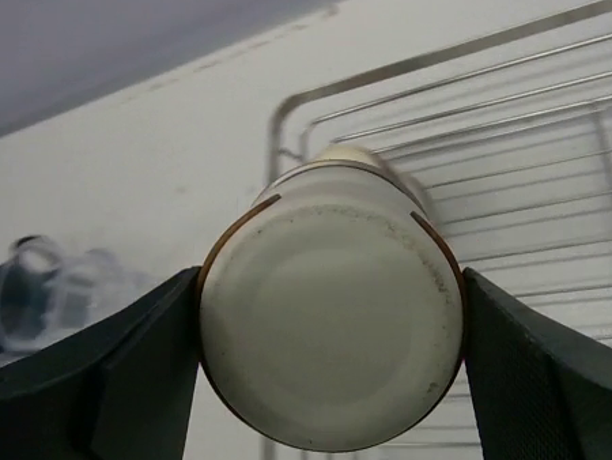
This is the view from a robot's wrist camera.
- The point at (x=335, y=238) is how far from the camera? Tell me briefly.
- About 12.0 cm.
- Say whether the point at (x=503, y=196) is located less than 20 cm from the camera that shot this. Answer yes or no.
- No.
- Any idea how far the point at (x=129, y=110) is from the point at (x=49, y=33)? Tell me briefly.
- Best guess: 12.4 cm.
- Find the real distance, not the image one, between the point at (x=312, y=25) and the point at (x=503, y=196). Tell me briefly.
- About 27.4 cm apart.
